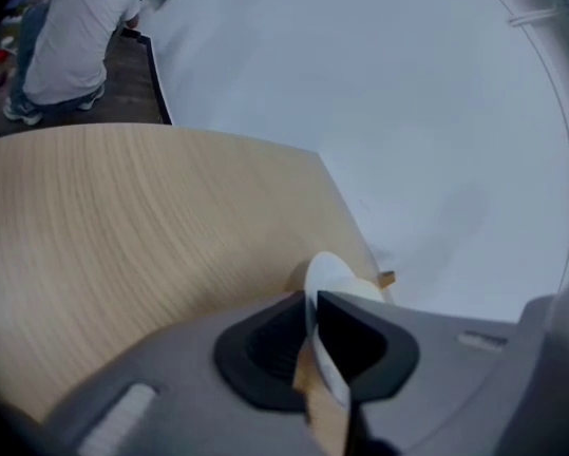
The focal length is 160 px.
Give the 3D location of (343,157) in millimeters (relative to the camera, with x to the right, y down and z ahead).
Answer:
(211, -254, 516)

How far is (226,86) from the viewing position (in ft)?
1.833

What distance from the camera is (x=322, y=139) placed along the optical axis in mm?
521

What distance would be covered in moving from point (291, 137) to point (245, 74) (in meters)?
0.388

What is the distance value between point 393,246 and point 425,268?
0.205 meters

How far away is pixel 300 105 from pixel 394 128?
1.177 ft

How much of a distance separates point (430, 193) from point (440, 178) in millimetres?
71

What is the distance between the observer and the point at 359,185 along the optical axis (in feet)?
1.734

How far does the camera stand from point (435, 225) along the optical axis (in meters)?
0.466

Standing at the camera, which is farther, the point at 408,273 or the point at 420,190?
the point at 408,273

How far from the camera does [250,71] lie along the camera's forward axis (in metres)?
0.508

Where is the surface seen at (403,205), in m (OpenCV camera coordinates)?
(0.441, -0.079, 0.492)

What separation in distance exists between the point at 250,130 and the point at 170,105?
63.2 cm

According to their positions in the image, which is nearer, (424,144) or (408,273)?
(424,144)

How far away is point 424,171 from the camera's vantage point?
423 mm

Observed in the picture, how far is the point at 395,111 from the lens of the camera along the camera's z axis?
392mm

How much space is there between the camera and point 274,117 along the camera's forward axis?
547 millimetres

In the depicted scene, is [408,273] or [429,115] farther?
[408,273]

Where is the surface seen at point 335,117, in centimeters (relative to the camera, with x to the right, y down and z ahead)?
(17.6, -39.8, 47.7)

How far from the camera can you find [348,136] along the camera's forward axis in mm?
484

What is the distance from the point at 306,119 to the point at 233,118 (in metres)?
0.325
